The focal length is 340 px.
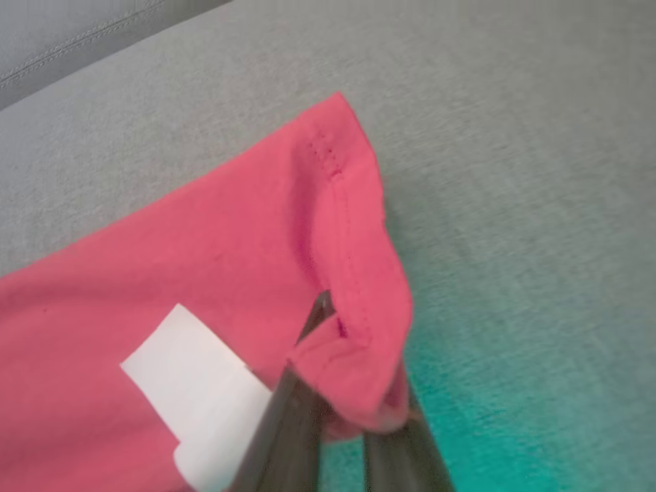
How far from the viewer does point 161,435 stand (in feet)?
0.333

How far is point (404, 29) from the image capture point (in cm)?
18.8

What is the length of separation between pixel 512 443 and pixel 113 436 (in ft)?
0.403

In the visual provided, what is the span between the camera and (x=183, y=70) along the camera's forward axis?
21.3 centimetres

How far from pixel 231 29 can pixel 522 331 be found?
0.247m

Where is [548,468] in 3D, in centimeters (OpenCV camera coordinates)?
(6.1, 6.1, 8.4)

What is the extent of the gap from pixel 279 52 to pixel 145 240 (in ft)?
0.445

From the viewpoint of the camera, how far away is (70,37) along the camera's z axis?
0.391 metres

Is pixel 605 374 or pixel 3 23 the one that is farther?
pixel 3 23

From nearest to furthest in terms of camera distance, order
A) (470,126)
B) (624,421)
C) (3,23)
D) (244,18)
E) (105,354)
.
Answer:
1. (624,421)
2. (105,354)
3. (470,126)
4. (244,18)
5. (3,23)

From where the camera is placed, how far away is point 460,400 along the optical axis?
3.79 inches

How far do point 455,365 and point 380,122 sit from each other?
10.8 centimetres

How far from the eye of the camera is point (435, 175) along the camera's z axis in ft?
0.443

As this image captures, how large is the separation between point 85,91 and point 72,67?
9.31 inches

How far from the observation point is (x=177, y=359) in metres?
0.111

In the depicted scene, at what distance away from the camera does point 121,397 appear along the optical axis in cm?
10.9

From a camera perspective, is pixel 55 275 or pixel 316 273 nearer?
pixel 316 273

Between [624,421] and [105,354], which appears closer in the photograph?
[624,421]

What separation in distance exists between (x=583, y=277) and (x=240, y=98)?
17.4 cm

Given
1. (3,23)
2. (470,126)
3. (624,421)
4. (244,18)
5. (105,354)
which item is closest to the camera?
(624,421)

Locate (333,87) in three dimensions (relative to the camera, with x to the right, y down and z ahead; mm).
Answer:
(3, -79, 173)

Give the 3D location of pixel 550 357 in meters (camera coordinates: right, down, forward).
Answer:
(0.068, 0.034, 0.097)

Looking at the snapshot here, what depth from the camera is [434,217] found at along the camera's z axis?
12.6 centimetres
